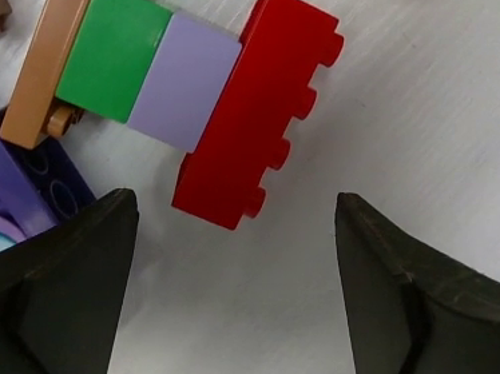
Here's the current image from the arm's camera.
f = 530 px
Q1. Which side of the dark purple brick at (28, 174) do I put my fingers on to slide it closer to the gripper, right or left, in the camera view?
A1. Left.

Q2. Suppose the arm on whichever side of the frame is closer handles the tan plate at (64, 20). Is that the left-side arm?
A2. Yes.

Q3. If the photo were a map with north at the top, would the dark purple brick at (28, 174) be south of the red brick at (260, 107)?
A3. Yes.

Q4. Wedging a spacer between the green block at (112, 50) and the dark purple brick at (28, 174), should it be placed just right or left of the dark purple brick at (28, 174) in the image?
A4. Right.

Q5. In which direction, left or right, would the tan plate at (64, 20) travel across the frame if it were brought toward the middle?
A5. Right.

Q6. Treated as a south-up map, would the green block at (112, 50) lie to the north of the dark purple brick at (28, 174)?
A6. No.

